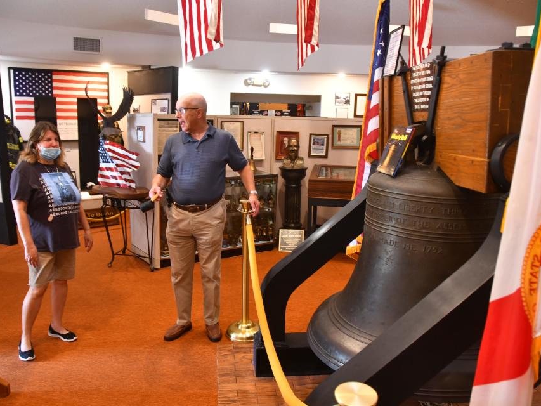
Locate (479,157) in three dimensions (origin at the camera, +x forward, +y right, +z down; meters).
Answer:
(1.30, 0.57, -0.13)

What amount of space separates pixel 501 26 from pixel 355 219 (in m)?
8.45

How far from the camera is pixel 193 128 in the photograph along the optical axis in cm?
341

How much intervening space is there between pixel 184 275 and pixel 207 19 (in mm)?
1964

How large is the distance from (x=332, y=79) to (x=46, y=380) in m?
9.40

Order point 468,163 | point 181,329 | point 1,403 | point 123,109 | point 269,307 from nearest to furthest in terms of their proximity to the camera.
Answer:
point 468,163
point 269,307
point 1,403
point 181,329
point 123,109

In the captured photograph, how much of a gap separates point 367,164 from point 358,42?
8.22 m

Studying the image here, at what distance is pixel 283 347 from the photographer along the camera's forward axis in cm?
232

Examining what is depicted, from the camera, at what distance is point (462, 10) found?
7.79 metres

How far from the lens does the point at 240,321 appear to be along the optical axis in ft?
12.6

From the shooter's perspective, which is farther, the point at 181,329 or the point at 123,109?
the point at 123,109

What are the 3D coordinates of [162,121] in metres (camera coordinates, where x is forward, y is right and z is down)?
(5.23, -1.20, -0.90)

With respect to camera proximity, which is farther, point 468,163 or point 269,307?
point 269,307

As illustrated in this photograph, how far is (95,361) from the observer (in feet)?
11.2

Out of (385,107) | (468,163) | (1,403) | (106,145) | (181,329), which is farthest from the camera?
(106,145)

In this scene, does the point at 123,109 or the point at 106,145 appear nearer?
the point at 106,145

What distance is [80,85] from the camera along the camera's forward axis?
886 cm

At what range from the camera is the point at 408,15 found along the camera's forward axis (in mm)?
8389

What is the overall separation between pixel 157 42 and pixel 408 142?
8.87 meters

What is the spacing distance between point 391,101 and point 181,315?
260 centimetres

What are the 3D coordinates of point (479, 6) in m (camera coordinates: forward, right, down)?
(7.53, 3.33, -3.14)

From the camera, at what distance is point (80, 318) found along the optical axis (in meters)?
4.12

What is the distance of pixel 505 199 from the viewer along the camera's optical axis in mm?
1300
